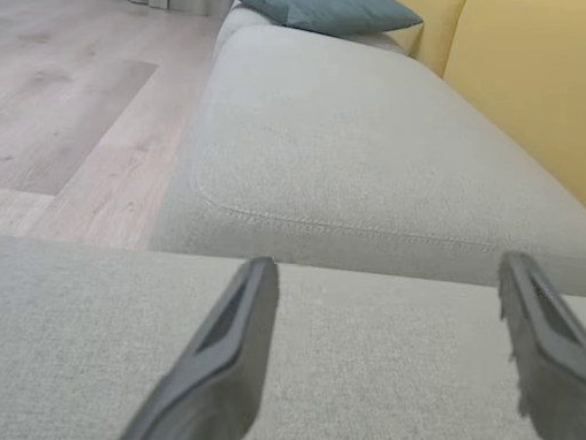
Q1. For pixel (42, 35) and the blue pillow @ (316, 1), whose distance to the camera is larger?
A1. Pixel (42, 35)

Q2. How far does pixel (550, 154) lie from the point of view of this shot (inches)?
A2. 36.7 inches

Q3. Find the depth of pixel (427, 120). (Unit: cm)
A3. 90.0 centimeters

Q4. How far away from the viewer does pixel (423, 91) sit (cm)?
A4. 112.1 centimeters

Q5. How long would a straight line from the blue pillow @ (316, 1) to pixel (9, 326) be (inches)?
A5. 56.7 inches

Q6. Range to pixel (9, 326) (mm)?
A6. 319 millimeters

